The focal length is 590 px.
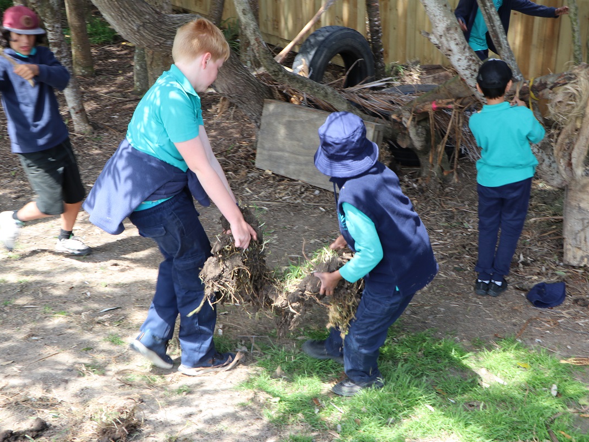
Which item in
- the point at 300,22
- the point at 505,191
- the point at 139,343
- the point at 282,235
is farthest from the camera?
the point at 300,22

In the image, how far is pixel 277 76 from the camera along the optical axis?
5705mm

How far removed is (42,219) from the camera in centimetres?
536

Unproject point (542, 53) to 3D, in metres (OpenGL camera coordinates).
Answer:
(2.71, 1.83, -6.47)

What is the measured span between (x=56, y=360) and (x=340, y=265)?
177 centimetres

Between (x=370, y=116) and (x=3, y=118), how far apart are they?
199 inches

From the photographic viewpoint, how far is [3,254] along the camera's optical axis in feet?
15.5

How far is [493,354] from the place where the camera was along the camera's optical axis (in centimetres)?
357

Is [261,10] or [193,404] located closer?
[193,404]

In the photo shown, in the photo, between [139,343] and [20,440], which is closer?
[20,440]

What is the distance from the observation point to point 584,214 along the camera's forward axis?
4380 millimetres

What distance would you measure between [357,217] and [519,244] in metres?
2.62

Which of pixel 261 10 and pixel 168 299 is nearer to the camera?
pixel 168 299

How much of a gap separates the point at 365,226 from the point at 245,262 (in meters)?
0.79

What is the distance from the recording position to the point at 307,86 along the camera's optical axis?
5.70 metres

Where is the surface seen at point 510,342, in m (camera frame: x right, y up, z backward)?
(1.34, -0.76, -3.68)

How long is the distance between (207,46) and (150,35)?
8.76 ft

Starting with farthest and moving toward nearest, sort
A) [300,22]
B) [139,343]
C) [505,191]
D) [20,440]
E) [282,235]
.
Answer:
[300,22], [282,235], [505,191], [139,343], [20,440]

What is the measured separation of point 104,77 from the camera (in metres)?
9.25

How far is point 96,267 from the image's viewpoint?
4.57m

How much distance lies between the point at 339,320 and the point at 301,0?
23.5 ft

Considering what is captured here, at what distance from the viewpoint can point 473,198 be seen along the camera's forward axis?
5.62 metres

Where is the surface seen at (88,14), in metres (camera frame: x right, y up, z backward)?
(-4.14, 4.15, -12.00)
